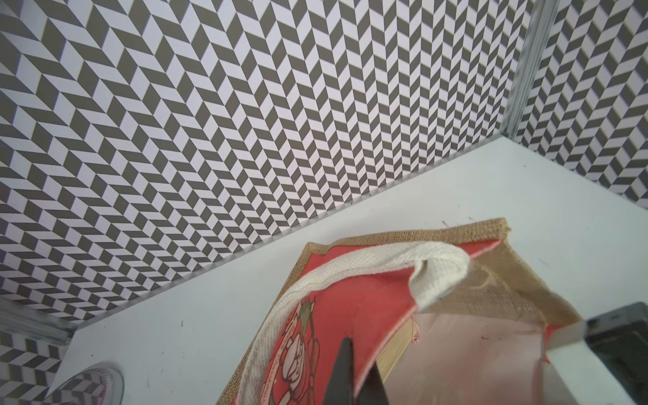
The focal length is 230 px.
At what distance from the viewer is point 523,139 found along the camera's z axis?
64.4 cm

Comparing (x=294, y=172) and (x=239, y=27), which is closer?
(x=239, y=27)

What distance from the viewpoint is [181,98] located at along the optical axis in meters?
0.339

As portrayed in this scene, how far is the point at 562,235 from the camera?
0.410 metres

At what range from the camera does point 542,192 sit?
1.577ft

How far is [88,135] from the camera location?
325mm

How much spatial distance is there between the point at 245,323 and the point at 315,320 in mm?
373

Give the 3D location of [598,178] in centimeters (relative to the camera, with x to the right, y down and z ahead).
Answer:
(58.4, -8.4, 51.3)

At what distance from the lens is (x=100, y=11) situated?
26.6cm

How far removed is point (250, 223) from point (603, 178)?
2.630ft

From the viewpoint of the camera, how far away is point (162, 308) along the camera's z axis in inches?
18.36

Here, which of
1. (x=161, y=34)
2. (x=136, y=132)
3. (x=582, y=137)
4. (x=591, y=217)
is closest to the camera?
(x=161, y=34)

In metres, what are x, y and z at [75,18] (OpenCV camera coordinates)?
(-0.307, -0.214, 0.262)

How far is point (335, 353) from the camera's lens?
75 mm

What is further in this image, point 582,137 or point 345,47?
point 582,137

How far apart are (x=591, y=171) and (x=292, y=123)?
26.71 inches

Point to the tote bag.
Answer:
(350, 297)

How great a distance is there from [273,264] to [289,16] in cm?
41.1
